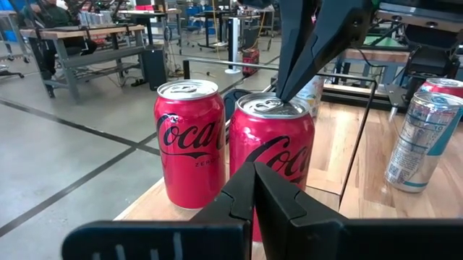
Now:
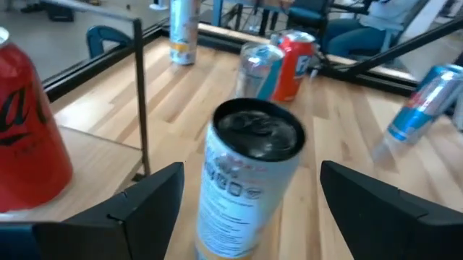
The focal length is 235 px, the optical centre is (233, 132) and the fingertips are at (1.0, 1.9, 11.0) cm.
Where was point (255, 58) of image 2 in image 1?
[434, 105]
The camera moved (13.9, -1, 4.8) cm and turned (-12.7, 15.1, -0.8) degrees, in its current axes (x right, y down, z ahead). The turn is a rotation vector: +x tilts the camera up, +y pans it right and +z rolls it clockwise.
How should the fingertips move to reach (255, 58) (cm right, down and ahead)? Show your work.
Match in image 1: (434, 105)
Lens distortion: small
With the camera's turn undone = (434, 105) rotated by (12.7, -15.1, 0.8) degrees = (351, 61)
Disparity in x = 351 - 255 = 96 px
Pixels from centre = 351 - 233 = 118 px
Depth = (focal length * move right - pixels from centre * move ahead) / disparity = (235 * 13.9 - 118 * 4.8) / 96 = (3266.5 - 566.4) / 96 = 2700.1 / 96 = 28.1 cm
Right of the camera = (x - centre x) * depth / focal length = (255 - 233) * 28.1 / 235 = 2.6 cm
Down from the camera = (y - centre y) * depth / focal length = (58 - 132) * 28.1 / 235 = -8.8 cm
From the fingertips = (right, down, depth) - fingertips = (2.6, -8.8, 28.1) - (1.0, 1.9, 11.0) = (1.6, -10.7, 17.1) cm
Between the fingers? no
